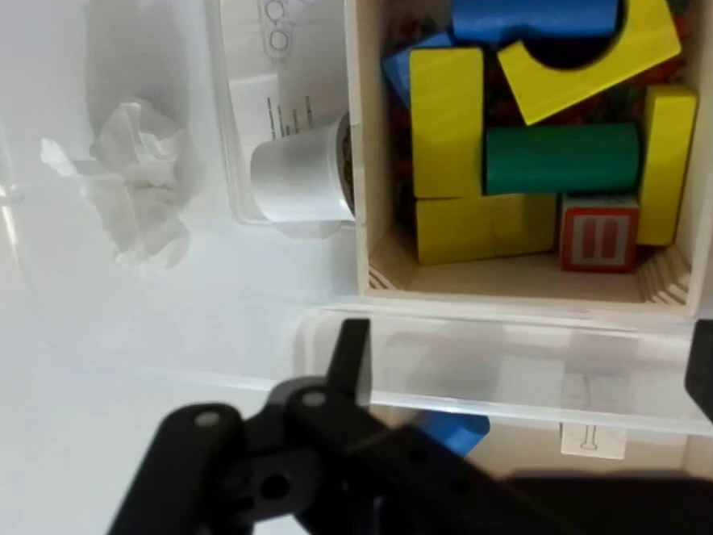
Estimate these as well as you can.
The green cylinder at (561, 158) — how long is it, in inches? Estimated 2.5 in.
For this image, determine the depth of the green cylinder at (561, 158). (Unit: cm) The green cylinder at (561, 158) sits about 24.1 cm away.
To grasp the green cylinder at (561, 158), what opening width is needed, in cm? Maybe 2.7 cm.
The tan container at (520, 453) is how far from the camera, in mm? Maybe 344 mm.
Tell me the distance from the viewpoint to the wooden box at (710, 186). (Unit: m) The wooden box at (710, 186) sits about 0.210 m away.
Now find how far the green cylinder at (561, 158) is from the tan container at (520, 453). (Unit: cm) approx 18.1 cm
